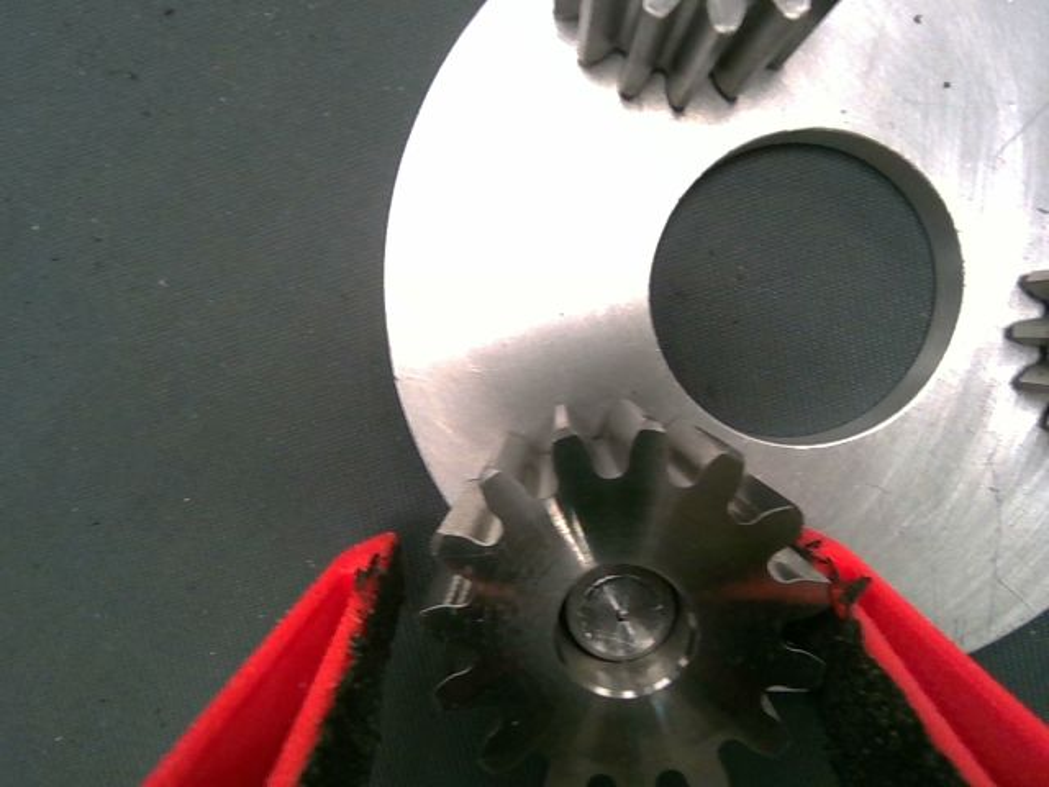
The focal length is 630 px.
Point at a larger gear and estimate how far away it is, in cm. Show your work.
Location: (620, 586)
Edge pixels: (435, 594), (826, 594)
Apparent size = 826 - 435 = 391 px
Actual size ≈ 4.7 cm
Distance = focal length · actual size / apparent size = 630 · 4.7 / 391 = 7.6 cm
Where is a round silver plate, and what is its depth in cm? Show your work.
Location: (541, 184)
Edge pixels: (389, 323), (1008, 323)
Apparent size = 1008 - 389 = 619 px
Actual size ≈ 10.1 cm
Distance = focal length · actual size / apparent size = 630 · 10.1 / 619 = 10.3 cm
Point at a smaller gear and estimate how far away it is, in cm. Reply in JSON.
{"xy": [685, 40], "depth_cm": 8.5}
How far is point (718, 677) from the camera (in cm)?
7.6
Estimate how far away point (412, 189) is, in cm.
10.2
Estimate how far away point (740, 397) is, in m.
0.11
